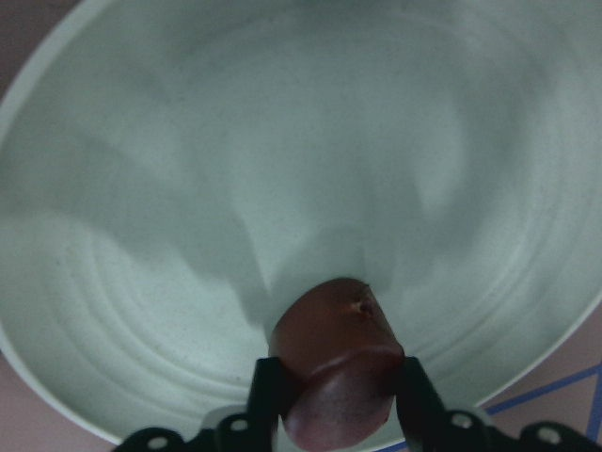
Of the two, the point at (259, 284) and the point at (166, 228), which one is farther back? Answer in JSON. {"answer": "point at (259, 284)"}
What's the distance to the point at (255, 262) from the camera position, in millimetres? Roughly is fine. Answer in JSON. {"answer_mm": 161}
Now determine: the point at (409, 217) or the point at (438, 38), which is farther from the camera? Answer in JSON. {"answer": "point at (409, 217)"}
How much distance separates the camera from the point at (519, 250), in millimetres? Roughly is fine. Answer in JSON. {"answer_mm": 187}
